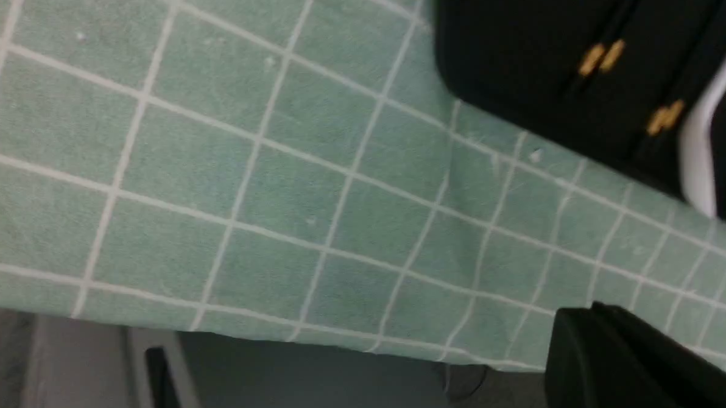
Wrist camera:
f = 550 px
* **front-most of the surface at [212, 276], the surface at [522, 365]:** surface at [212, 276]
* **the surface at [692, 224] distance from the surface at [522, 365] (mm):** 176
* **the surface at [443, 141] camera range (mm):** 292
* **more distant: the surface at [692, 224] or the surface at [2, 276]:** surface at [692, 224]
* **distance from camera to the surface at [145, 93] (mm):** 224
